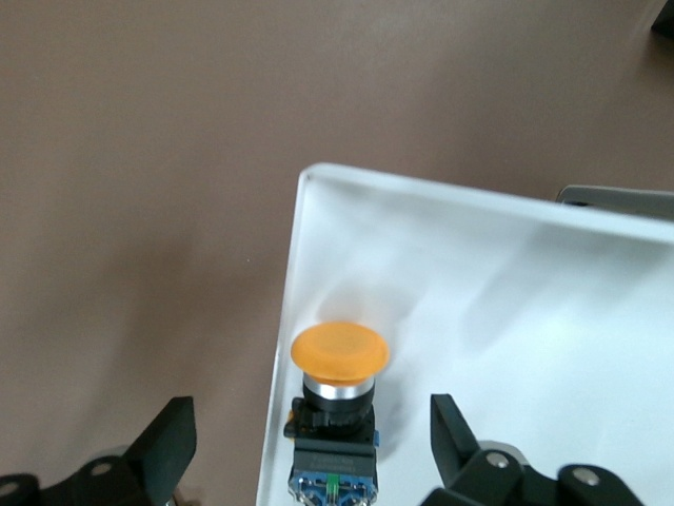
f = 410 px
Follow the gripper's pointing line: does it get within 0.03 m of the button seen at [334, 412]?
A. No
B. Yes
B. Yes
